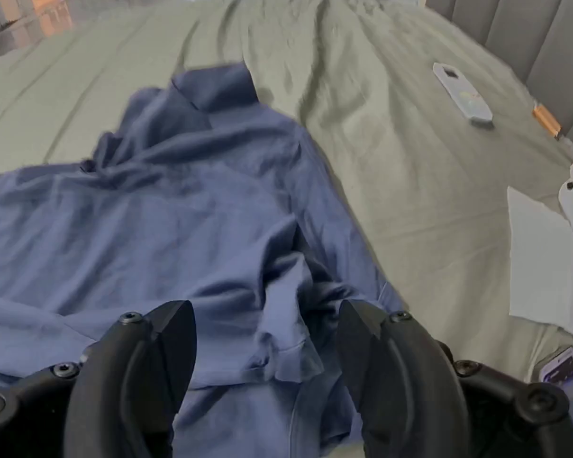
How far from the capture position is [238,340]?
0.547 ft

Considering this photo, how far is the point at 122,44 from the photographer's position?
1.231 feet

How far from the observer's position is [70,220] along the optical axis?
7.72 inches

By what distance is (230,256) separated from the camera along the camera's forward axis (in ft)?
0.64

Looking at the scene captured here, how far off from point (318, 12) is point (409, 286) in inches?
23.02

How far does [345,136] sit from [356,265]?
0.14 meters

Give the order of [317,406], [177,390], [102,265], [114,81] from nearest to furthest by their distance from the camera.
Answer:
[177,390], [317,406], [102,265], [114,81]

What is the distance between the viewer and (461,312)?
18.6 cm

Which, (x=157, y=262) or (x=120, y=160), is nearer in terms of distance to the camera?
(x=157, y=262)

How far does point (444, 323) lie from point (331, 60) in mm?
364

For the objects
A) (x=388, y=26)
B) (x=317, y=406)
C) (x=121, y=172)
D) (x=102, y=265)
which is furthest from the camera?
(x=388, y=26)

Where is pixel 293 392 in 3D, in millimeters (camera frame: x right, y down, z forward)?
(6, 105, 154)

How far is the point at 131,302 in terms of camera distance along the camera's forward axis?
0.574 feet

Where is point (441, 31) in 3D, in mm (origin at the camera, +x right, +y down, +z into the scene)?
(401, -468, 472)

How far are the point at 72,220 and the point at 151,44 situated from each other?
0.37m

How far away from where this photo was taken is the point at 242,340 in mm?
167

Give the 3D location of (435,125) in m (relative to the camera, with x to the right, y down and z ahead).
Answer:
(0.190, -0.123, 0.287)

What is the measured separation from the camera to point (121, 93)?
29.0 cm

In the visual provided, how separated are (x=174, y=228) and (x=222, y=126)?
11.6cm

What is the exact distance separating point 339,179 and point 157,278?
175 millimetres

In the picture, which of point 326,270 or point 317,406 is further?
point 326,270

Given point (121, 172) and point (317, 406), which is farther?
point (121, 172)

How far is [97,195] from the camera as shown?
20.8cm
